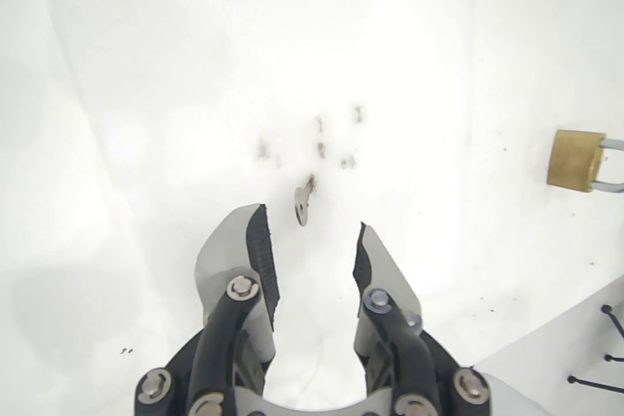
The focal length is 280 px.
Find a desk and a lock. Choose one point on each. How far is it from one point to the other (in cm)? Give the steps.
Desk: pixel (145, 70), depth ≈ 11.5 cm
Lock: pixel (576, 161), depth ≈ 20.0 cm
Gap across the image ≈ 27.3 cm
Depth gap = 20.0 - 11.5 = 8.5 cm
Distance = √(gap across the image² + depth gap²) = √(27.3² + 8.5²) = 28.6 cm
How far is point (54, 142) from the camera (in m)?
0.11
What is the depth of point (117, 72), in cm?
11.2
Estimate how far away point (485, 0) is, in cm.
15.4
